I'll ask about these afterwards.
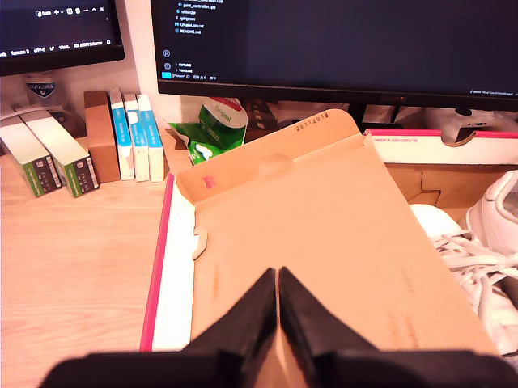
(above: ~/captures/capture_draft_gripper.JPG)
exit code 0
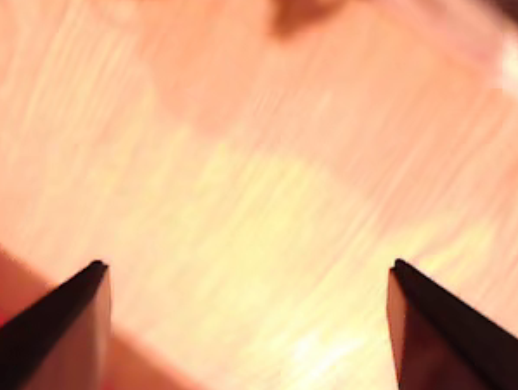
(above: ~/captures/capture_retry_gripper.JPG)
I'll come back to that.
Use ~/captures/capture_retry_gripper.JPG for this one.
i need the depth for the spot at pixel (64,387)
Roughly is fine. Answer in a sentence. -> It's roughly 107 millimetres from the lens.
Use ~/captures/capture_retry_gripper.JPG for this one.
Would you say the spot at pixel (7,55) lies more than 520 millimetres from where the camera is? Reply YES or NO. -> NO
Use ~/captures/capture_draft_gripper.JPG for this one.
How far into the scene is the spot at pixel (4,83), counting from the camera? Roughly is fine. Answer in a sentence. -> The camera is 485 millimetres from the spot at pixel (4,83).
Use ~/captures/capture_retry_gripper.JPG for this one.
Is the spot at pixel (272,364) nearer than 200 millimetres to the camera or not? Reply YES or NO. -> NO
